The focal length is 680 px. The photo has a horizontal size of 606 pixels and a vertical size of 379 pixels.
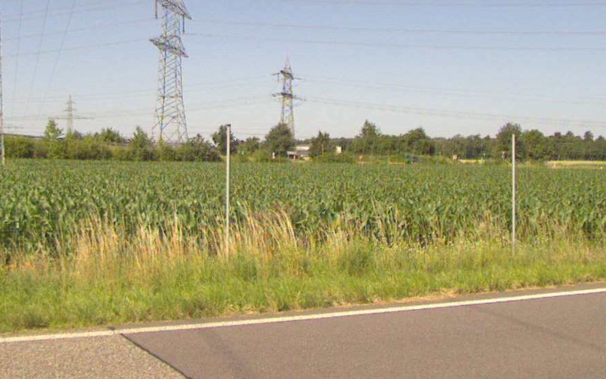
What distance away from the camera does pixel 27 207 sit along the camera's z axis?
38.5 ft

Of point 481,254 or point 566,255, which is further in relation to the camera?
point 566,255

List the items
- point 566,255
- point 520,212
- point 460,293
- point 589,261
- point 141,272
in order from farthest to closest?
point 520,212 → point 566,255 → point 589,261 → point 460,293 → point 141,272

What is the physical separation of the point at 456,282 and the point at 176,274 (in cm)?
342

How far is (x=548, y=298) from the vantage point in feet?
26.5

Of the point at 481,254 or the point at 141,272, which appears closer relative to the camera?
the point at 141,272

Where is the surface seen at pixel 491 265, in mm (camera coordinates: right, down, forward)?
(2407, 945, 9342)

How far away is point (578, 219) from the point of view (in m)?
17.4

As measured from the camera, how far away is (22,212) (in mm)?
12490

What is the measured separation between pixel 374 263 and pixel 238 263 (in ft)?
6.95

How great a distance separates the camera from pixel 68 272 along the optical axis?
742cm

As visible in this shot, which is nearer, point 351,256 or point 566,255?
point 351,256

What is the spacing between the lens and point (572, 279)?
9.52 metres

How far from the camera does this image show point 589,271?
33.0 feet

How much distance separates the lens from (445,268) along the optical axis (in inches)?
364

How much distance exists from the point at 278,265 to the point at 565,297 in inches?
132

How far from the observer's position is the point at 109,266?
25.3ft

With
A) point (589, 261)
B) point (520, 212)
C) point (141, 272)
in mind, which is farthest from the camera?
point (520, 212)

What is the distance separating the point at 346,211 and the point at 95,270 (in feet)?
22.2

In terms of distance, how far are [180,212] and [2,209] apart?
3.20m

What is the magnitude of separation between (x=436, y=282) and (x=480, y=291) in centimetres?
50

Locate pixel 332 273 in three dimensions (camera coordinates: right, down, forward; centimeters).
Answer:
(32, 97, 833)

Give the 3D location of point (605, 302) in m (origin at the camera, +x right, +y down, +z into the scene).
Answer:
(3.21, 1.16, 7.93)
